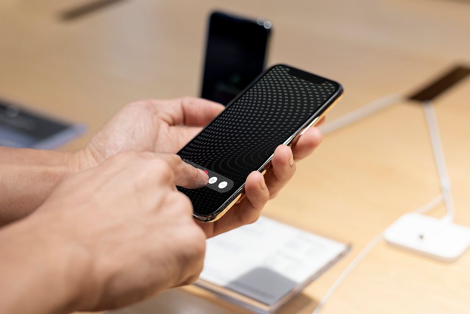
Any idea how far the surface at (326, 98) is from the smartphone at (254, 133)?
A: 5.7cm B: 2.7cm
A: 5.7cm

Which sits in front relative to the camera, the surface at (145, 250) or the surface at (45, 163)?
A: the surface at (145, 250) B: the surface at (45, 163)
A: the surface at (145, 250)

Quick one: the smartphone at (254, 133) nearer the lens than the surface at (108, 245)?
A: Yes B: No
B: No

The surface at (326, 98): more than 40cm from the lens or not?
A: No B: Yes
B: Yes

